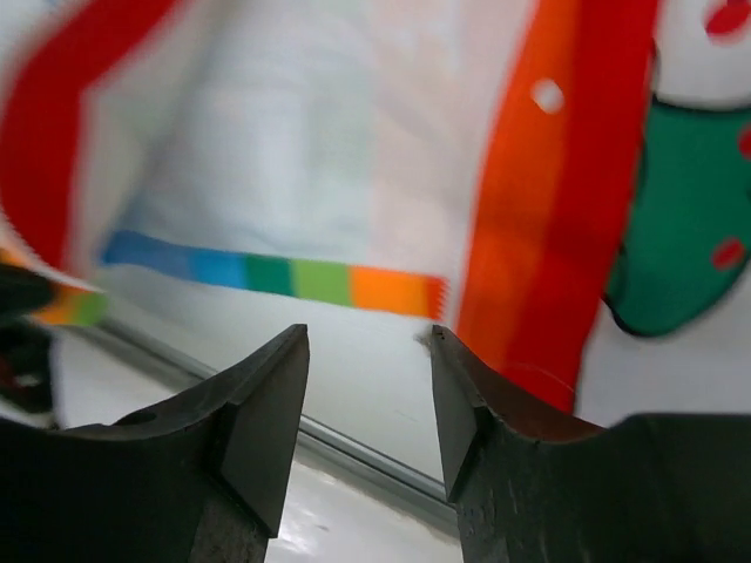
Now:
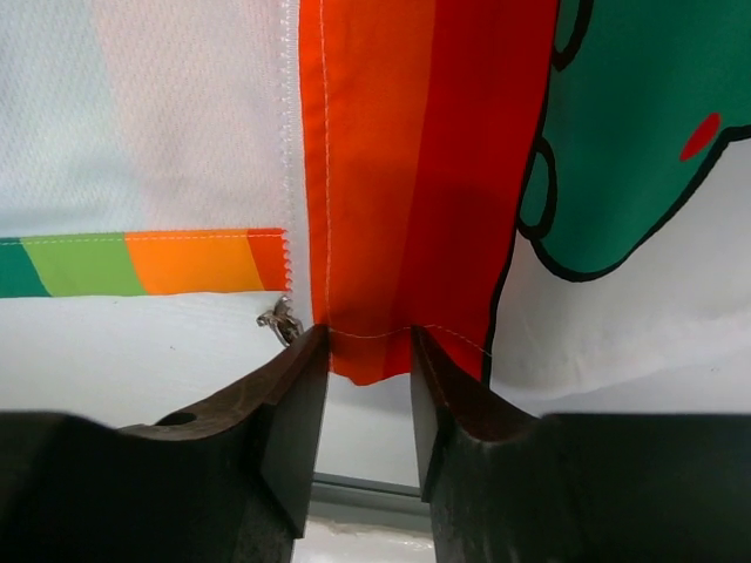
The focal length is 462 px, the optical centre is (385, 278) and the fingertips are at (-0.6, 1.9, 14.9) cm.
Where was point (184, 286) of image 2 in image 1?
[376, 305]
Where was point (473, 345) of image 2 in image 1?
[562, 383]
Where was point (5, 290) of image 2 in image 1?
[268, 287]
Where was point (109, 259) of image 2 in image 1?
[336, 279]
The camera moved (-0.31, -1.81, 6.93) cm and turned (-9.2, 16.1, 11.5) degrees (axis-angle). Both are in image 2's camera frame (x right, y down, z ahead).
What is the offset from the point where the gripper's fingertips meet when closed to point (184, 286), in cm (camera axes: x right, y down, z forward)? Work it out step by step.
In image 1: (376, 305)
Lens distortion: small
Without the rotation = (376, 305) rotated by (9.2, -16.1, -11.5) degrees = (241, 245)
Disparity in x = 241 - 184 = 57 px
Pixels from centre = 241 - 385 = -144 px
Depth = (focal length × move right - pixels from centre × move ahead) / disparity = (462 × (-0.31) - (-144) × 6.93) / 57 = (-143.22 - (-997.92)) / 57 = 854.7 / 57 = 15.0 cm
Right of the camera = (x - centre x) × depth / focal length = (184 - 385) × 15.0 / 462 = -6.5 cm
Down from the camera = (y - centre y) × depth / focal length = (286 - 278) × 15.0 / 462 = 0.3 cm
Offset = (right, down, depth) - fingertips = (-6.5, 0.3, 15.0) - (-0.6, 1.9, 14.9) = (-5.9, -1.6, 0.1) cm
Between the fingers? no
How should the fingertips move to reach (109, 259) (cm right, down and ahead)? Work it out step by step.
In image 1: (336, 279)
Lens distortion: small
Without the rotation = (336, 279) rotated by (9.2, -16.1, -11.5) degrees = (190, 226)
Disparity in x = 190 - 109 = 81 px
Pixels from centre = 190 - 385 = -195 px
Depth = (focal length × move right - pixels from centre × move ahead) / disparity = (462 × (-0.31) - (-195) × 6.93) / 81 = (-143.22 - (-1351.35)) / 81 = 1208.13 / 81 = 14.9 cm
Right of the camera = (x - centre x) × depth / focal length = (109 - 385) × 14.9 / 462 = -8.9 cm
Down from the camera = (y - centre y) × depth / focal length = (259 - 278) × 14.9 / 462 = -0.6 cm
Offset = (right, down, depth) - fingertips = (-8.9, -0.6, 14.9) - (-0.6, 1.9, 14.9) = (-8.3, -2.5, 0.0) cm
Between the fingers? no
